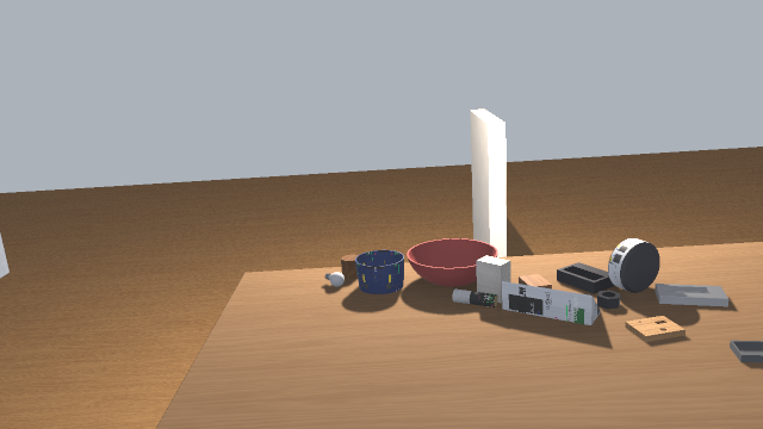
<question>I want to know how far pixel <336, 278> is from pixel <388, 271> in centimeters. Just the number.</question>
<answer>10.3</answer>
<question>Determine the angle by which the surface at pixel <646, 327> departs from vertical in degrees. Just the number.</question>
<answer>89</answer>
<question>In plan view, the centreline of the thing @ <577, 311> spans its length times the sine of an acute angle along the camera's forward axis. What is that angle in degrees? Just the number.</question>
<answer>33</answer>
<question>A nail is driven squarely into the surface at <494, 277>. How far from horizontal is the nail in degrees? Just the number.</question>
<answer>0</answer>
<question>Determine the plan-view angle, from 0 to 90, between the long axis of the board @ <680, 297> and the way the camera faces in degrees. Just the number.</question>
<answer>74</answer>
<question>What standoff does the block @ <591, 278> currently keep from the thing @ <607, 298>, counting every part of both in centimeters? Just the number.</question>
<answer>2.8</answer>
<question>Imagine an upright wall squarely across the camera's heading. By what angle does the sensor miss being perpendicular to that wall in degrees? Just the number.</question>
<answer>75</answer>
